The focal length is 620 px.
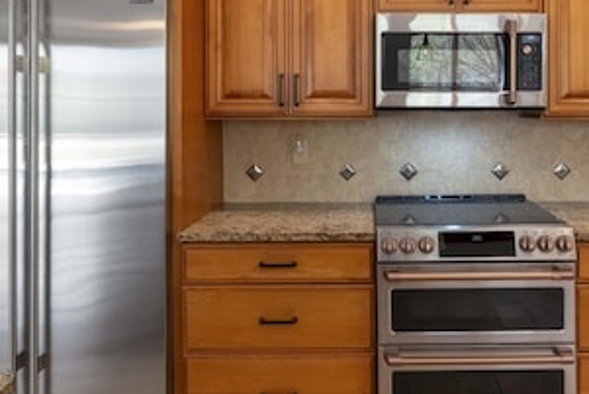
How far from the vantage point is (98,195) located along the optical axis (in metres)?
2.50

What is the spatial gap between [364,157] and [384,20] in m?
0.75

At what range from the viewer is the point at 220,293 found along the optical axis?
2564 mm

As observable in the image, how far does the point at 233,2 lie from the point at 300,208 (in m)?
1.02

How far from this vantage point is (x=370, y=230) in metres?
2.50

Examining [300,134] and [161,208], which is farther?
[300,134]

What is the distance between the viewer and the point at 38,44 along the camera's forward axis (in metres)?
2.44

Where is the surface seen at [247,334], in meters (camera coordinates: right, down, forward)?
(-0.17, 0.52, 2.57)

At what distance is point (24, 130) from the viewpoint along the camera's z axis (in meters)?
2.49

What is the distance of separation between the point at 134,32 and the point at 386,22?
3.43 ft

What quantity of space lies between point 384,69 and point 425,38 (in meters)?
0.23

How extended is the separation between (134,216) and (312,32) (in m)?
1.08

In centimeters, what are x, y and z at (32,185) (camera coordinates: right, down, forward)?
(-99, -6, 252)

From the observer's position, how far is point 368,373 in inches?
99.8

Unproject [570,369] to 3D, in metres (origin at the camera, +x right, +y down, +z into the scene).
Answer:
(1.07, 0.66, 2.39)

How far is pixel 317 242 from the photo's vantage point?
98.6 inches

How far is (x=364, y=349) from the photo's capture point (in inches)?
99.4

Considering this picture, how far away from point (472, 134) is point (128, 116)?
1639 mm

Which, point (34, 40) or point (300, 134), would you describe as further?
point (300, 134)

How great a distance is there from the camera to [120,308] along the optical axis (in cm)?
258
